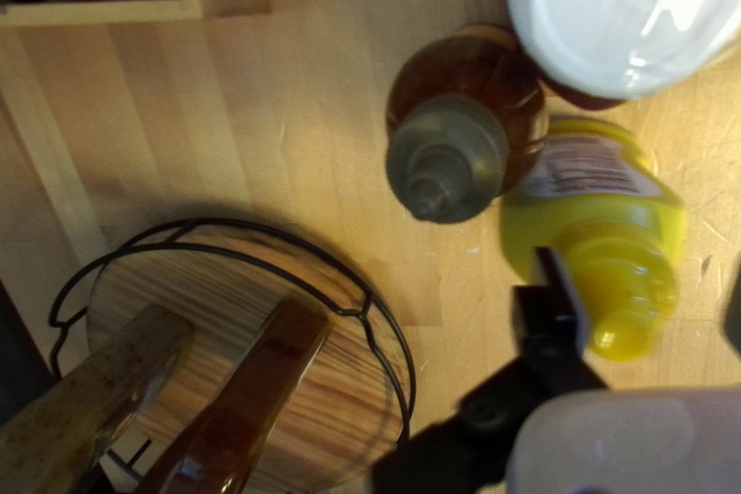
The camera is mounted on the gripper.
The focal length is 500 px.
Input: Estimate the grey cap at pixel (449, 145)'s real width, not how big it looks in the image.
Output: ~3.3 cm
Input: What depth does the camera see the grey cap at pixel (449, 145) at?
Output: ~12.3 cm
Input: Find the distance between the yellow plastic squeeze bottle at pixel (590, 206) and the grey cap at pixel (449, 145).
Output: ~6.4 cm
